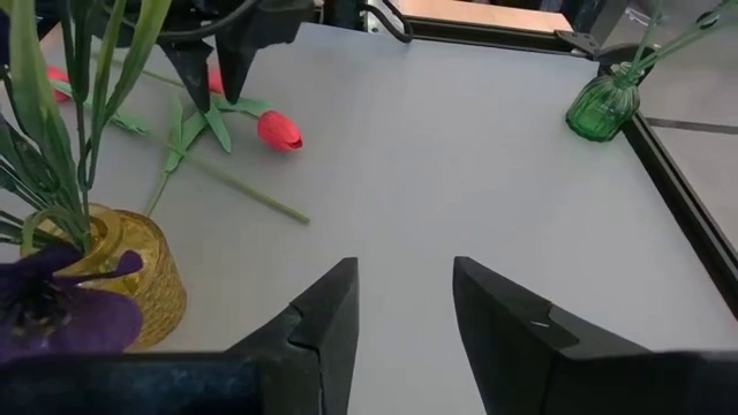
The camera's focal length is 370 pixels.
TCP delta to the green vase at pixel x=605, y=104 (centimeters; count right and up and forward as positive) = (25.9, 2.1, 34.4)
the yellow vase at pixel x=123, y=231 left/right of gripper = left
end effector tip to the stem at pixel x=232, y=182 distance (centimeters) = 27.6
the yellow vase at pixel x=123, y=231 camera range (centimeters) = 20.7
